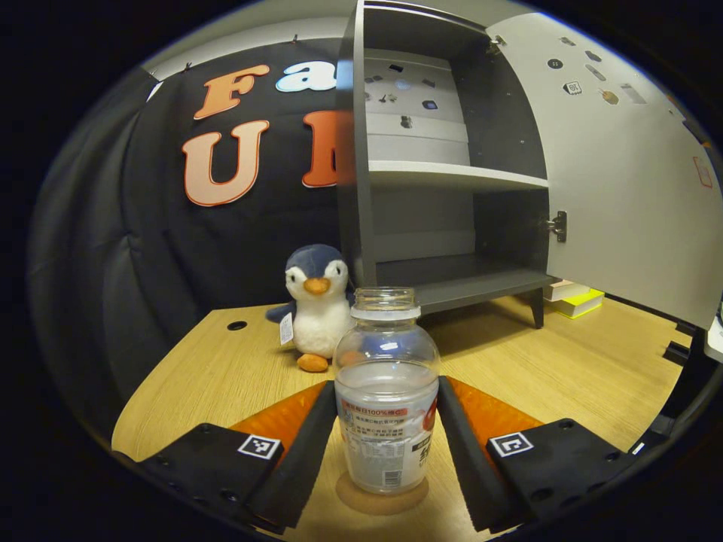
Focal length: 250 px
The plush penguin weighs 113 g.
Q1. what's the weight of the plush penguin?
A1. 113 g

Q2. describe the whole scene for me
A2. A gripper with black and orange fingers is around a clear, open plastic bottle on a light wood table. Behind it are a plush penguin and a dark grey cabinet with its pale door swung open. A black curtain with large orange and blue letters hangs at the back.

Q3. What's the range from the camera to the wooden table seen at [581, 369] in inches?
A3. About 9.1 in

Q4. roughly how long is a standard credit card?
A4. A standard credit card is about 85.6 mm long.

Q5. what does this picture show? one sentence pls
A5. A fisheye view of a gripper at a clear bottle on a wooden table, with a plush penguin and an open, empty-looking cabinet behind it.

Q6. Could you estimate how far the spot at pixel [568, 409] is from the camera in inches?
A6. About 6.8 in

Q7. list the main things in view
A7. Bottle, plush penguin, cabinet, table, gripper fingers, black curtain, big letters, books

